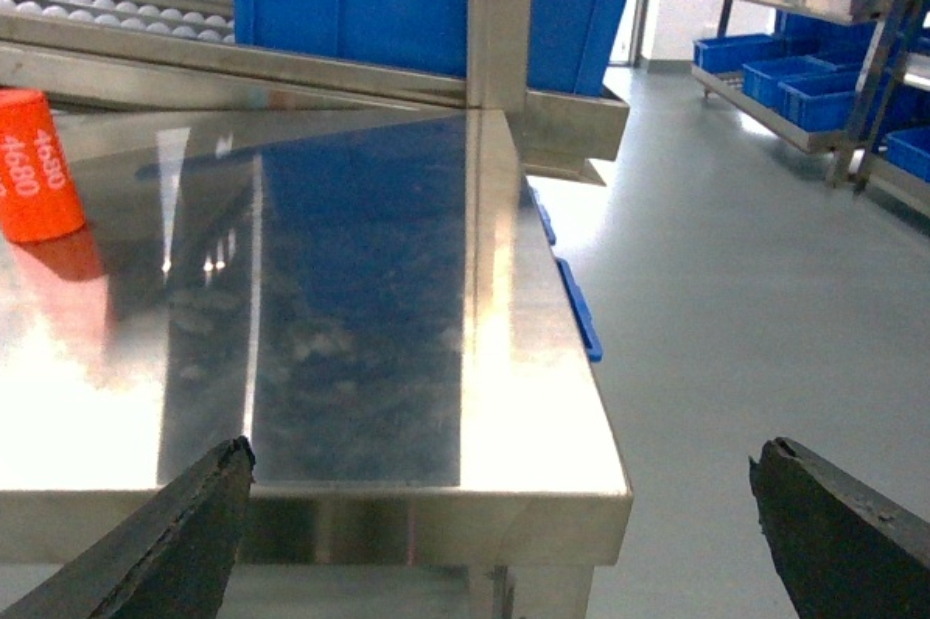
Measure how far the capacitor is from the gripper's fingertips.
383 millimeters

